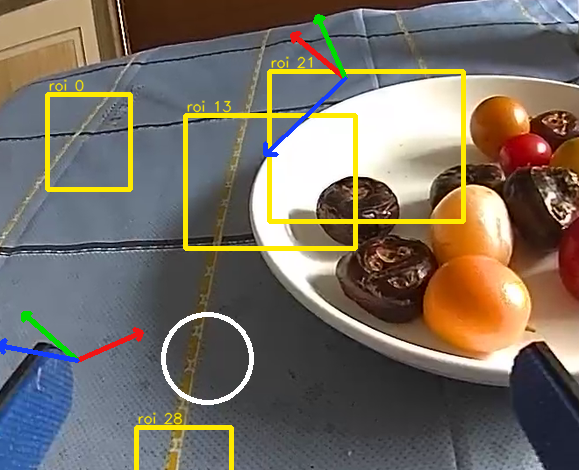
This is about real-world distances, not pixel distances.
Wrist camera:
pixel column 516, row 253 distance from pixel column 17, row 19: 47.8 in.
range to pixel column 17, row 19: 41.8 in.
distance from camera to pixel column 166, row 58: 23.2 in.
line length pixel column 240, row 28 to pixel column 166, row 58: 24.5 in.
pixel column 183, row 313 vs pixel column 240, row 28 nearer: Pixel column 183, row 313.
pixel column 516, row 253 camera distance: 9.4 in.
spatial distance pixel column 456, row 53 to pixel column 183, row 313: 14.9 in.
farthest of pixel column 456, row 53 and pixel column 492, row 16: Pixel column 492, row 16.
